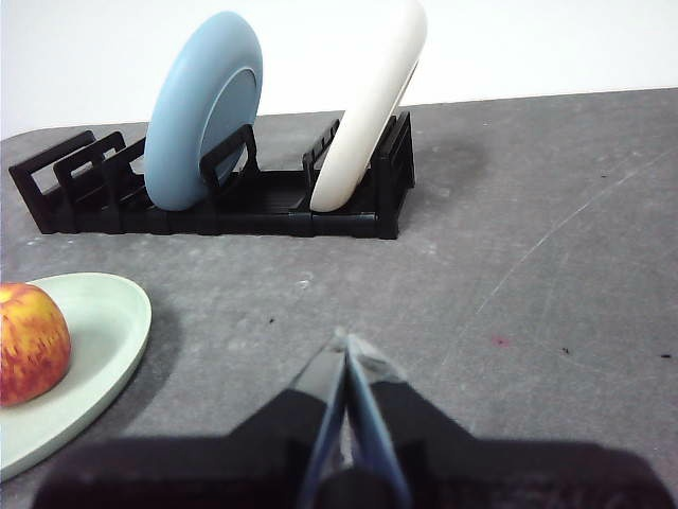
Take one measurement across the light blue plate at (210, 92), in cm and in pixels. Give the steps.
Real size ≈ 18.2 cm
Edges: (157, 206), (247, 24)
Size in pixels = √((247 - 157)² + (206 - 24)²) = 203 px
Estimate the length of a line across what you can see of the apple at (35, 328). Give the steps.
Real size ≈ 6.8 cm
Edges: (35, 286), (35, 396)
Size in pixels = 396 - 286 = 110 px
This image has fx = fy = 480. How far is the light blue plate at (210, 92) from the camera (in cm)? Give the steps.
Distance from the camera = focal length × real size / size in pixels = 480 × 18.2 / 203 = 43.0 cm
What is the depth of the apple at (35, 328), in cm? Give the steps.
Distance from the camera = focal length × real size / size in pixels = 480 × 6.8 / 110 = 29.7 cm
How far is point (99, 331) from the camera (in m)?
0.366
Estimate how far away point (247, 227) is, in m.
0.462
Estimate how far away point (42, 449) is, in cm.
26.4
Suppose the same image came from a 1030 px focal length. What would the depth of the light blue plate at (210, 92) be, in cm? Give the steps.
Distance from the camera = focal length × real size / size in pixels = 1030 × 18.2 / 203 = 92.3 cm
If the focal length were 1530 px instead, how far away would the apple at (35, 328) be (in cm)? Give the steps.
Distance from the camera = focal length × real size / size in pixels = 1530 × 6.8 / 110 = 94.6 cm
